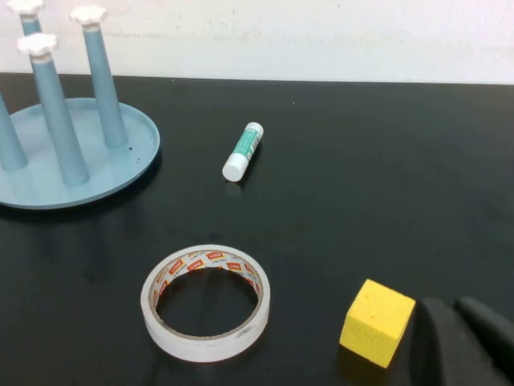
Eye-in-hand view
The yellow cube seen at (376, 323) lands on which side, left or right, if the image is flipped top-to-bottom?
right
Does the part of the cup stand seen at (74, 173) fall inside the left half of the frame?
yes
